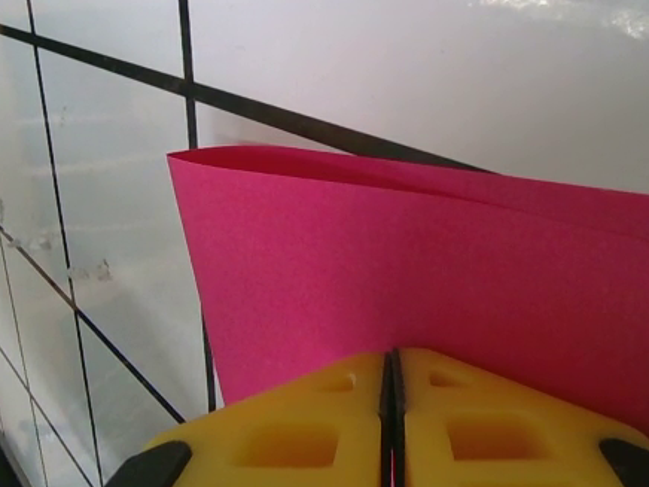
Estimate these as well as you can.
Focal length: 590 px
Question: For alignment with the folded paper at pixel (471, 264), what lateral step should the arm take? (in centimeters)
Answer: Right by 1.0 centimeters

